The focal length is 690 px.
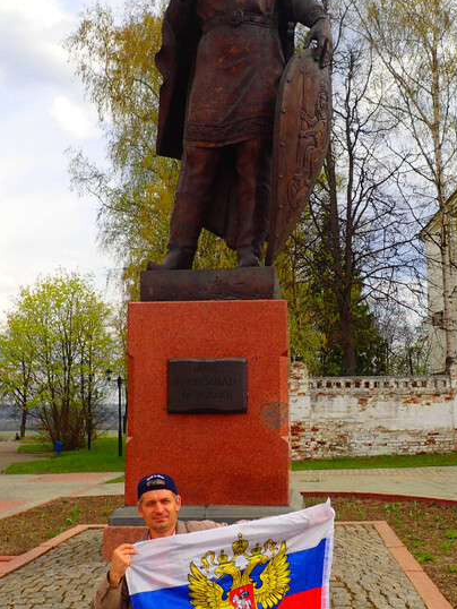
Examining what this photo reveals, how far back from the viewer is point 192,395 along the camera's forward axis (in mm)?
4273

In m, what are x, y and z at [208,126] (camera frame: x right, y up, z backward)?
(-0.14, 1.24, -4.88)

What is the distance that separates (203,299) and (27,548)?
3709 millimetres

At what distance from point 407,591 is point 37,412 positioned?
31.4m

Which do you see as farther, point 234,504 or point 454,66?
point 454,66

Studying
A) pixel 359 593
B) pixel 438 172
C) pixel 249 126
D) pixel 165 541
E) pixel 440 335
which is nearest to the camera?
pixel 165 541

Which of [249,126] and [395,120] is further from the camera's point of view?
[395,120]

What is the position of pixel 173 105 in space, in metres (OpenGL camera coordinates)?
(-0.42, 1.52, -5.39)

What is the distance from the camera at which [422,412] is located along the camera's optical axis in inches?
703

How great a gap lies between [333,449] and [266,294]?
1397 cm

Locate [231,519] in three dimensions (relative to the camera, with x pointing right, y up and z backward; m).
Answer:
(0.02, -1.25, -4.00)

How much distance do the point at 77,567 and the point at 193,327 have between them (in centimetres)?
188

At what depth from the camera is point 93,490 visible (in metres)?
12.5

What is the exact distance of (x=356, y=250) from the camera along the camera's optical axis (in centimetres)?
2042

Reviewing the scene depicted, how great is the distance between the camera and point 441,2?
19.0 meters

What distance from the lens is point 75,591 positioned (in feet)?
13.4

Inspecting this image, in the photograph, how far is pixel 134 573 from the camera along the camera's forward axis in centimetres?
261

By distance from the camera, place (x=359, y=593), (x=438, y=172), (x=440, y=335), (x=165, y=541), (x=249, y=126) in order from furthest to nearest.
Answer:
1. (x=440, y=335)
2. (x=438, y=172)
3. (x=249, y=126)
4. (x=359, y=593)
5. (x=165, y=541)

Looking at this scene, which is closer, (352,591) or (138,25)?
(352,591)

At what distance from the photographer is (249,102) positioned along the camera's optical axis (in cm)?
482

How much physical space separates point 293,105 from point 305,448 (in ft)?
46.8

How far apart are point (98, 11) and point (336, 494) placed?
1634cm

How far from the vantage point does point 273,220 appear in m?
4.59
